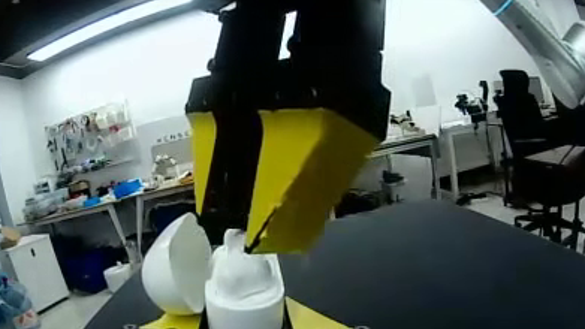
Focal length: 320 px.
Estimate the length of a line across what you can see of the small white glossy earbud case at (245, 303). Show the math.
Actual span ~ 2.2 cm
Edge pixels: (205, 303), (283, 303)
Apparent span = 283 - 205 = 78 px
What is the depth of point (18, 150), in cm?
297.9
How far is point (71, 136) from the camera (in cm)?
318.3
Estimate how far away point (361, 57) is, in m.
0.068
